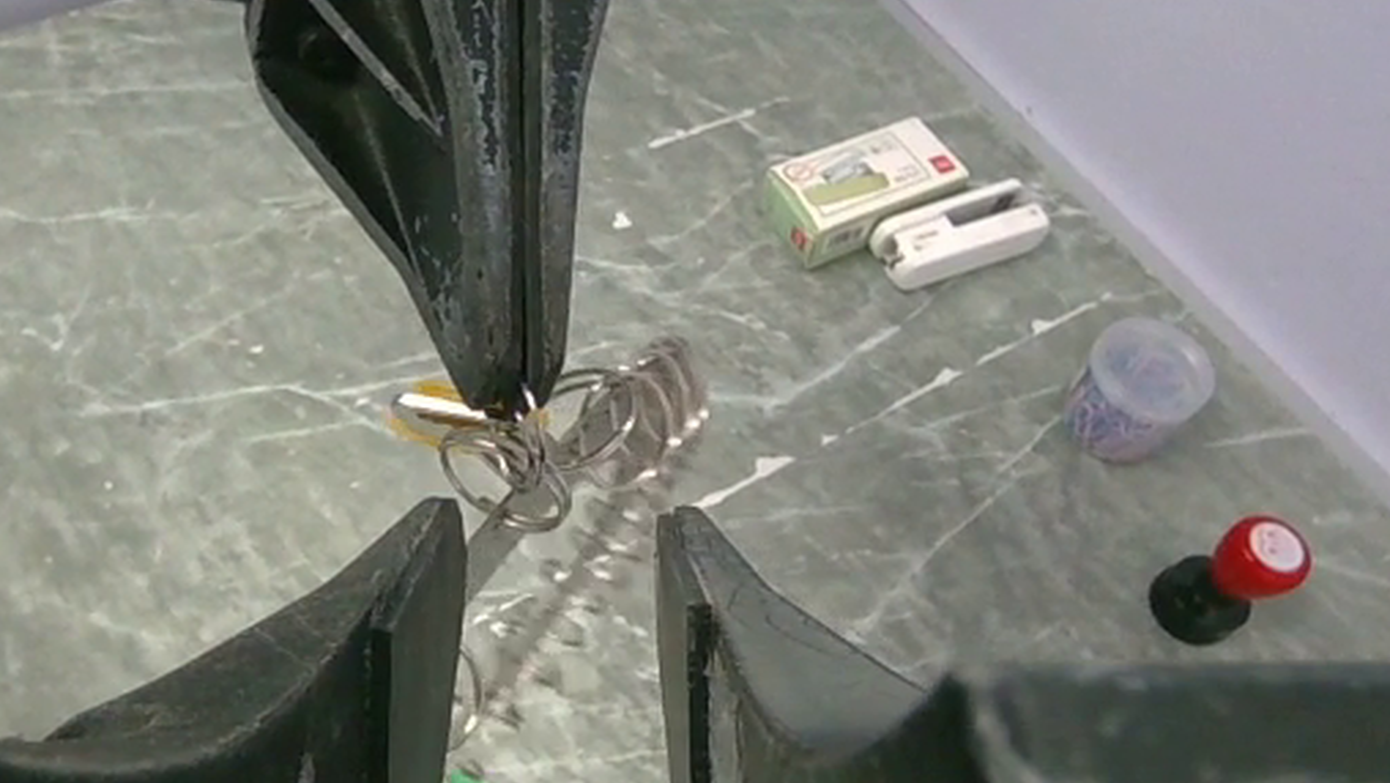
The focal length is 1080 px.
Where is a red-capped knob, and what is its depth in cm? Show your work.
Pixel: (1260, 554)
Edges: (1261, 516), (1261, 598)
Apparent size = 598 − 516 = 82 px
True size ≈ 3.6 cm
Distance = focal length × true size / apparent size = 1080 × 3.6 / 82 = 47.4 cm
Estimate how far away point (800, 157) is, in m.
0.635
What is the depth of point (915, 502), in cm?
55.9
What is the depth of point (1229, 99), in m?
0.600
